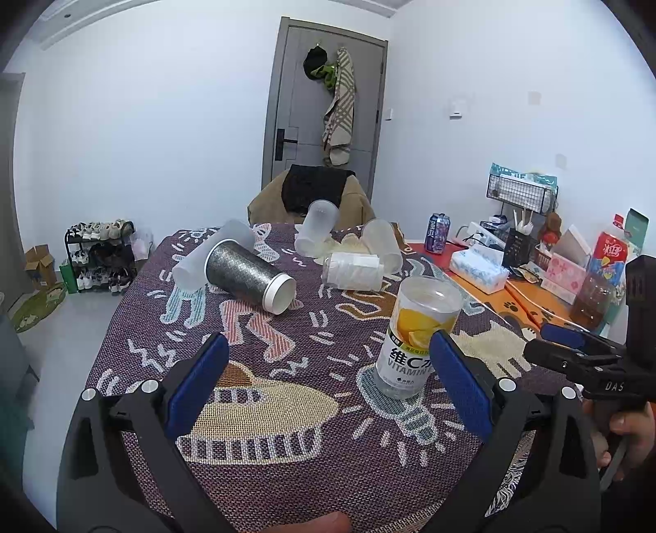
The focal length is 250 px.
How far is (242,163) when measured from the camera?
162.7 cm

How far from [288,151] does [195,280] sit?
1558 mm

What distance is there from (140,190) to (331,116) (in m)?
1.495

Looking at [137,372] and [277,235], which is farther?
[277,235]

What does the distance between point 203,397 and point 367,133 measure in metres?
2.076

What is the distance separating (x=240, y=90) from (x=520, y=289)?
74.99 inches

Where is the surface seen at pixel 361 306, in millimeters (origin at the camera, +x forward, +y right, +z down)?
(415, 55, 73)

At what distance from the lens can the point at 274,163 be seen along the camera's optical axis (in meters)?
1.701

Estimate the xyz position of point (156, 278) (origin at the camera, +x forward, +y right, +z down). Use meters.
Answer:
(0.390, -0.320, 0.029)

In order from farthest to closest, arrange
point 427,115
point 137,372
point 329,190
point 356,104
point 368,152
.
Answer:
point 368,152 → point 356,104 → point 427,115 → point 329,190 → point 137,372

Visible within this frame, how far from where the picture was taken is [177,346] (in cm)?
27.5

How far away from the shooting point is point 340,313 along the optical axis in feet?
1.289

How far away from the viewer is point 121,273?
142.1cm

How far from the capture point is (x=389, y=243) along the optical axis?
563mm

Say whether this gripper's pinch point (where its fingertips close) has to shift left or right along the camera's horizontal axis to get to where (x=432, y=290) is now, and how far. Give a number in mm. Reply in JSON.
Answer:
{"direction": "right", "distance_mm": 97}

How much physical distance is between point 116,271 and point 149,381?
2.021 meters

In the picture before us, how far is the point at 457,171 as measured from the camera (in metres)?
1.138

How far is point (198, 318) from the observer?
1.092ft

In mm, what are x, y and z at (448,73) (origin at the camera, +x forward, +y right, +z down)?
(1019, 693, -1089)

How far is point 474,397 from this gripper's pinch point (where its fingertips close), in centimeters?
8.2

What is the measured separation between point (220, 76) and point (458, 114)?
1.549 m

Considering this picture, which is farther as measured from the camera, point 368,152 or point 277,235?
point 368,152

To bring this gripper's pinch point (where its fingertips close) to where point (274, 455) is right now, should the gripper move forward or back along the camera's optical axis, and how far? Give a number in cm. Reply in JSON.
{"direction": "forward", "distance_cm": 4.4}

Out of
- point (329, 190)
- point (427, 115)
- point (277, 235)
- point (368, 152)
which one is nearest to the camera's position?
point (277, 235)

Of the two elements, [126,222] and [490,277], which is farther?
[126,222]

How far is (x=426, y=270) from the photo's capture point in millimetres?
575

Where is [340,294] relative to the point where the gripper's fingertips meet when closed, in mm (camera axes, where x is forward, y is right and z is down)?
(314, 21, 21)
